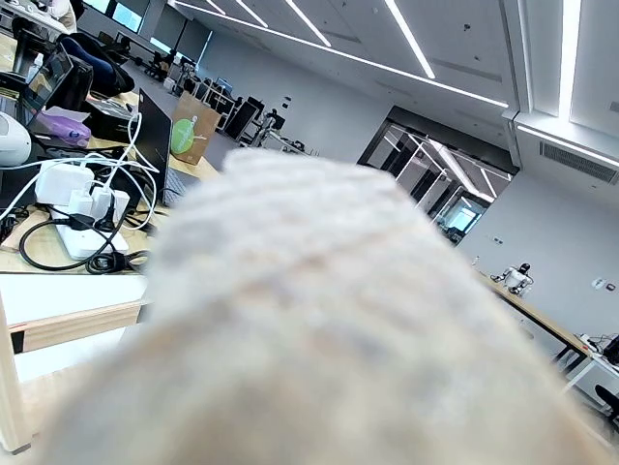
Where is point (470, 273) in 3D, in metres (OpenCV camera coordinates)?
(0.037, 0.008, 0.066)

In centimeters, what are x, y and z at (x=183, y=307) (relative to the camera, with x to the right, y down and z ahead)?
(-2.2, 1.2, 5.2)

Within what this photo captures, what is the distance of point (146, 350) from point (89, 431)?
0.029 metres

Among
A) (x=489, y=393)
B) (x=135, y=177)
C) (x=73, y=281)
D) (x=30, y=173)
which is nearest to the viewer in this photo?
(x=489, y=393)

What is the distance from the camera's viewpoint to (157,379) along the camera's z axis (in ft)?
0.155

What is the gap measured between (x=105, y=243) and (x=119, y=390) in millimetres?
577

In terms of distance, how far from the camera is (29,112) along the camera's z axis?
0.798 m

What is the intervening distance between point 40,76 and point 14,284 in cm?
82.4

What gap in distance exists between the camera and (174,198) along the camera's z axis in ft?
2.936

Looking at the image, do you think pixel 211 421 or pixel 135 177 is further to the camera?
pixel 135 177

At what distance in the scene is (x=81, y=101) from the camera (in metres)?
0.884

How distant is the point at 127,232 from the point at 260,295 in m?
0.700

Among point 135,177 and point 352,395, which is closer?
point 352,395

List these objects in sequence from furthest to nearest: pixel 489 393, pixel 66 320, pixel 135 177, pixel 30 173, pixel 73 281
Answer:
pixel 135 177 → pixel 30 173 → pixel 73 281 → pixel 66 320 → pixel 489 393

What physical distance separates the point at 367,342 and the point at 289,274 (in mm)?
19

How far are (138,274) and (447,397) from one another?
0.608 meters

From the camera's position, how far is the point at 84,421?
0.063 metres

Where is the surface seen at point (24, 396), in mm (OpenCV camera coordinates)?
(-296, 165, 301)

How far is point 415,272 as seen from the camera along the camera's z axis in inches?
2.38

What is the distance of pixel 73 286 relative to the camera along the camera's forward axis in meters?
0.446

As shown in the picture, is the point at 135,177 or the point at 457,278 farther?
the point at 135,177

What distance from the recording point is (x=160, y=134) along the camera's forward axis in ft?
2.451

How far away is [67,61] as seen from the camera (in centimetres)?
81.7
